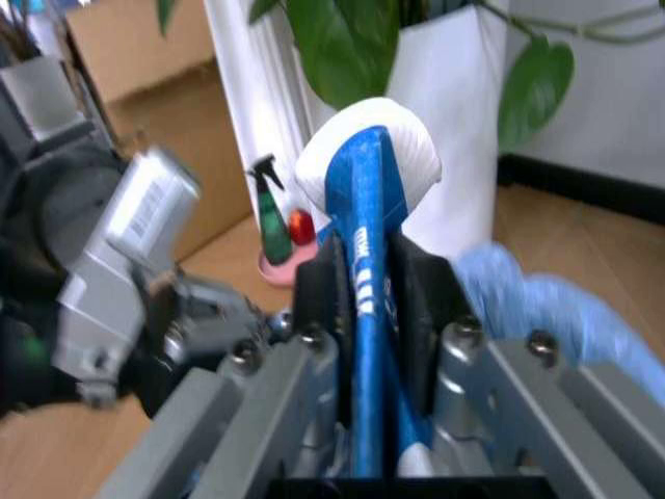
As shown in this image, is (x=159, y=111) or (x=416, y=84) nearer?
(x=416, y=84)

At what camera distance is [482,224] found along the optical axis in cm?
63.5

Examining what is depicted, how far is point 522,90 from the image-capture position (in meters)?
0.34

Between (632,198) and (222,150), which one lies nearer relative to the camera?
(632,198)

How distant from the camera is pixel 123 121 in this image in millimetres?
835

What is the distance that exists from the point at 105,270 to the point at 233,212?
0.98 m

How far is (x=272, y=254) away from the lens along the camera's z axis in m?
0.88

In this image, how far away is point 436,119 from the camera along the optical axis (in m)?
0.50

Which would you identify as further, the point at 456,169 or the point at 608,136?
the point at 608,136

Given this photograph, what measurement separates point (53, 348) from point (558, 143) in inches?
37.70

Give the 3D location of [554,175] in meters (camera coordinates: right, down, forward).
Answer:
(0.553, -0.140, 0.814)

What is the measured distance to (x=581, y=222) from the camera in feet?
2.45

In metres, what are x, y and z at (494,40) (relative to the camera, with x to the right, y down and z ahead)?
(0.238, -0.228, 0.479)

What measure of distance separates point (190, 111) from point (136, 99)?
133mm

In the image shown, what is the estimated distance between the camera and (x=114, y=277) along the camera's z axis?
142 millimetres

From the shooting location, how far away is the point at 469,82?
489 mm

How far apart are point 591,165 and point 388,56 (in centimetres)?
65.8
